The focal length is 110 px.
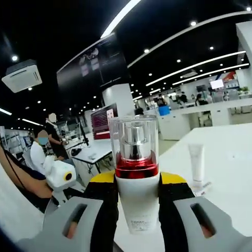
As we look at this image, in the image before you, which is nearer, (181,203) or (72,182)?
(181,203)

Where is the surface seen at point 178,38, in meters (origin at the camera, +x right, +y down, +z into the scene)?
(1.352, -2.415, 2.087)

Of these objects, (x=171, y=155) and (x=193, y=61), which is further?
(x=193, y=61)

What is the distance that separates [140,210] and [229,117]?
2.591 meters

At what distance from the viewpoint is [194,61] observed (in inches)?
135.81

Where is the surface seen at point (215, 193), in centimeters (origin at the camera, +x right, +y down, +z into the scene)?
(29.5, 23.6, 23.1)

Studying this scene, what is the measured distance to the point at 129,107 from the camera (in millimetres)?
4902

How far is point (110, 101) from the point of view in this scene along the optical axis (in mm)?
5018

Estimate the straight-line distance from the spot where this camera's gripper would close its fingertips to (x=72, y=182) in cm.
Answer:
21.3

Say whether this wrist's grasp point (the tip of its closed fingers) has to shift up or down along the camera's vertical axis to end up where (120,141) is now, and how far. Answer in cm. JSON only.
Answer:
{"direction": "up", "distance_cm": 4.2}

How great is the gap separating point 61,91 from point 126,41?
2.320 meters

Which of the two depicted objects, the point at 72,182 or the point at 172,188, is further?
the point at 72,182

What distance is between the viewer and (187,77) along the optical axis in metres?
4.465

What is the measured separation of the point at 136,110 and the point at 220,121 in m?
2.789

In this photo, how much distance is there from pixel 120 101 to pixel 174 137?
291.0 centimetres

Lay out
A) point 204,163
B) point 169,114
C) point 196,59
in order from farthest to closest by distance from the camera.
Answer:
point 196,59 > point 169,114 > point 204,163

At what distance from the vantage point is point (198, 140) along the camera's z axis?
0.722 m

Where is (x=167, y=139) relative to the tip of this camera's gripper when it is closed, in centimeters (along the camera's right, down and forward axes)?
(114.6, 33.5, 288.5)

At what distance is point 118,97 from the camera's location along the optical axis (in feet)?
15.750

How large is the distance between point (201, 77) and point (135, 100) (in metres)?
3.612

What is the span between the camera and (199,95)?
302.9 cm

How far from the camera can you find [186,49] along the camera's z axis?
2634mm

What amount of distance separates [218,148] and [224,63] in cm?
609.6

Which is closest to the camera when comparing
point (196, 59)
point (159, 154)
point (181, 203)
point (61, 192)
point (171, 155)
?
point (181, 203)

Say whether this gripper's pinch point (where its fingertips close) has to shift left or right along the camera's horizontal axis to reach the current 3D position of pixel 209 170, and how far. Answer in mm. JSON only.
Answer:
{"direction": "right", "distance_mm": 339}

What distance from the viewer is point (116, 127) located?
86mm

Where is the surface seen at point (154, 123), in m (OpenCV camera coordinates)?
(0.023, -0.002, 0.087)
